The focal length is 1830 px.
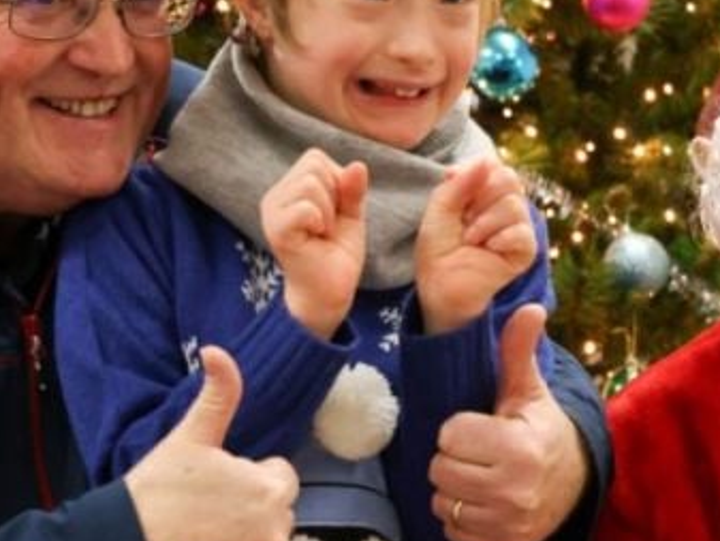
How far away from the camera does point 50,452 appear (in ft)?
5.82

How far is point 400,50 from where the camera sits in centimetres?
171

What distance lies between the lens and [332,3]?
1.72m

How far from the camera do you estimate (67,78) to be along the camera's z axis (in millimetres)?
1763

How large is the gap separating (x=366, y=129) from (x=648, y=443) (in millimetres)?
416

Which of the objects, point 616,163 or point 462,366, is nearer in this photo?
point 462,366

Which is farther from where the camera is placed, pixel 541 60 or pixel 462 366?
pixel 541 60

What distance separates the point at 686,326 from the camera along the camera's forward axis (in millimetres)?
3817

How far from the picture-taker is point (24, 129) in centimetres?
175

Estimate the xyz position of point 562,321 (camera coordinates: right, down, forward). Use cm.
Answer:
(41, 10, 365)

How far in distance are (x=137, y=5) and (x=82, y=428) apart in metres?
0.42

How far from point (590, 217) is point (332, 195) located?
213 cm

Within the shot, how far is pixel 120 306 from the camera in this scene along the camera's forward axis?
5.51 feet

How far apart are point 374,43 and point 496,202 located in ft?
0.70

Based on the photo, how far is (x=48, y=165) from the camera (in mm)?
1744

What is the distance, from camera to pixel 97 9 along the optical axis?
1.75 m

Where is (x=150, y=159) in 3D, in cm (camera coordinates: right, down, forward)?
(-21, -11, 185)

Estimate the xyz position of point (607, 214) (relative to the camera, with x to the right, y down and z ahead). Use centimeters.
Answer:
(50, -11, 365)

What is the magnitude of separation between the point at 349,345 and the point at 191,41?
1902mm

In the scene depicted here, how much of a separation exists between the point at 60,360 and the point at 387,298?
0.31m
